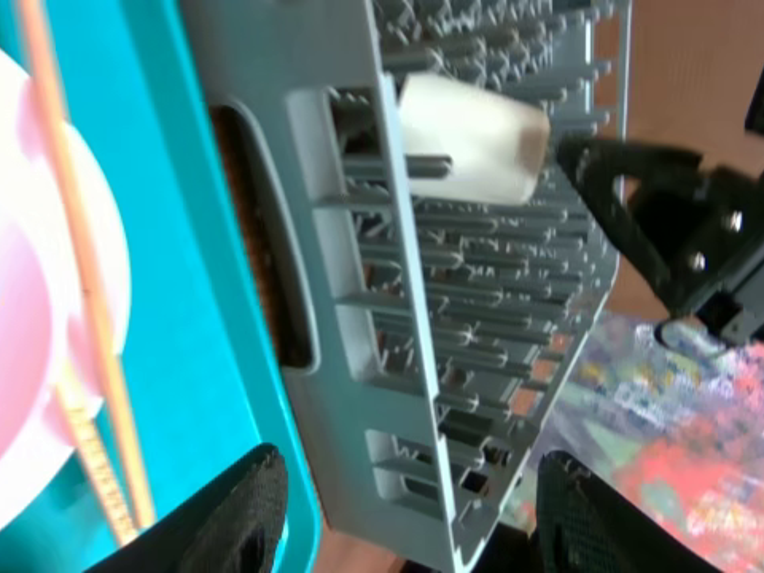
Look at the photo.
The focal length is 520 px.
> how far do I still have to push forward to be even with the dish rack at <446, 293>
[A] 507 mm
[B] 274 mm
[B] 274 mm
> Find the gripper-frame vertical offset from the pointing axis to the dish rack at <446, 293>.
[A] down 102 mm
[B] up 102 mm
[A] down 102 mm
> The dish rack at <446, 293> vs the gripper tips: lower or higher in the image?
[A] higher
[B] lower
[A] higher
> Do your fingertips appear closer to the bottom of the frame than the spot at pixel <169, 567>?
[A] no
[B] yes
[A] no
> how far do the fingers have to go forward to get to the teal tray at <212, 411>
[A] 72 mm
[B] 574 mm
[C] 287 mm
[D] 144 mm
[D] 144 mm
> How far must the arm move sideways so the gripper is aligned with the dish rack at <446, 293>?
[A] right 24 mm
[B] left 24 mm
[A] right 24 mm
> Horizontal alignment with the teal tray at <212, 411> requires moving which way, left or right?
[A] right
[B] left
[B] left
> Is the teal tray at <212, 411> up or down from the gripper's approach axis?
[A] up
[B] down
[B] down
